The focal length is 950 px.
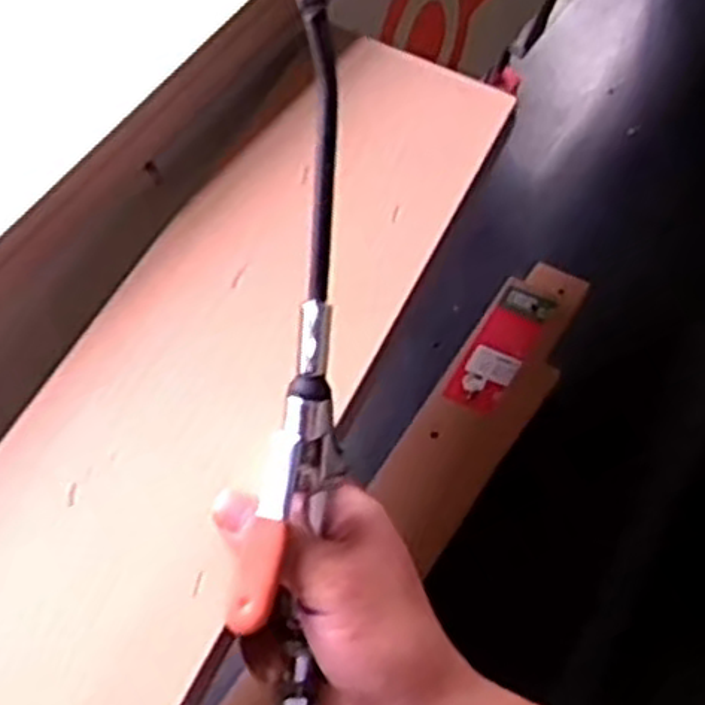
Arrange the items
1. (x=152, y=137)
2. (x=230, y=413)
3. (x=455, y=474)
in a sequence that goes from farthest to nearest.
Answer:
(x=455, y=474) > (x=152, y=137) > (x=230, y=413)

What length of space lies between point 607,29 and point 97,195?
1.11 m

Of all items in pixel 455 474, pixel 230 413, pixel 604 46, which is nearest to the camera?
pixel 230 413

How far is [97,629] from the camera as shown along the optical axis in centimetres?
38.5

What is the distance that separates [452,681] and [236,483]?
0.413 feet

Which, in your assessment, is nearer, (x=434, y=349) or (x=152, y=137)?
(x=152, y=137)

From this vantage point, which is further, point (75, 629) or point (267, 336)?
point (267, 336)

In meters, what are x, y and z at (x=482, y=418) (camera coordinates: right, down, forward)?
(0.120, 0.061, 0.873)

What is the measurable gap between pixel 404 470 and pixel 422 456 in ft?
0.07

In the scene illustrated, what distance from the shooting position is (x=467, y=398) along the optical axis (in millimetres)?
873

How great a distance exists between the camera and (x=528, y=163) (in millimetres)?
1286

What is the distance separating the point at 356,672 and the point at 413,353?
68.8 centimetres

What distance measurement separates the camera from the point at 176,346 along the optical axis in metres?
0.46

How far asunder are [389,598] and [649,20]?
1.23 meters

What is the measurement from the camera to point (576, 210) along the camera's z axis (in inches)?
49.28

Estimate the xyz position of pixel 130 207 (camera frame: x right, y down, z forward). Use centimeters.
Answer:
(-11.5, -7.5, 52.4)

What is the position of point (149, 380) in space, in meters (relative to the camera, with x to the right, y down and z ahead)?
(-0.091, 0.014, 0.445)

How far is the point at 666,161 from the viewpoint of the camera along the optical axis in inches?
47.75

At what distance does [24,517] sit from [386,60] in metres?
0.34

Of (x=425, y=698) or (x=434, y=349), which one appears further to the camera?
(x=434, y=349)

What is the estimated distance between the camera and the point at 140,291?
476 mm

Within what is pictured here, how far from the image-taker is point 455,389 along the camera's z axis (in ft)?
2.89

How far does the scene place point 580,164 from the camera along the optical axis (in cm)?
125.9
